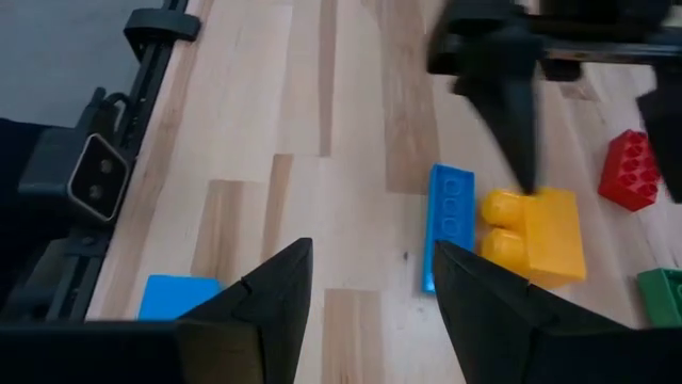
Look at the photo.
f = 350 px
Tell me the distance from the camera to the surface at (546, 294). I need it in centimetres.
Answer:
6.9 cm
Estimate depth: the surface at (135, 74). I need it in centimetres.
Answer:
28.8 cm
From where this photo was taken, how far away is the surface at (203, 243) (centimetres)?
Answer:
23.2 cm
